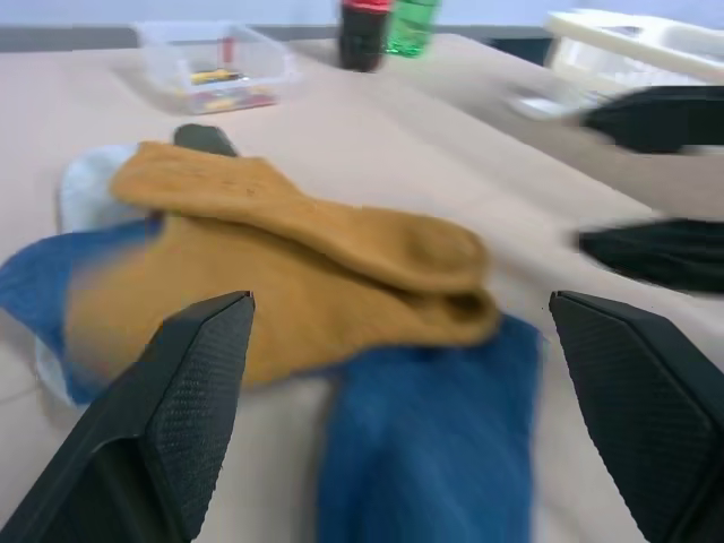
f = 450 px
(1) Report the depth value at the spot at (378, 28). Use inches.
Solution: It's roughly 19.5 in from the lens.
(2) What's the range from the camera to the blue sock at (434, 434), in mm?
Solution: The camera is 151 mm from the blue sock at (434, 434).
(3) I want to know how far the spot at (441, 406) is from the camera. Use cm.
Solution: Its depth is about 16.3 cm.
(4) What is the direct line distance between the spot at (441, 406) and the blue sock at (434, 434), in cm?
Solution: Roughly 1.4 cm.
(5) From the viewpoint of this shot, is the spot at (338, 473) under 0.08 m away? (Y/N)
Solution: N
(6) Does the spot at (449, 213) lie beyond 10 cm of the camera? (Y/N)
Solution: Y
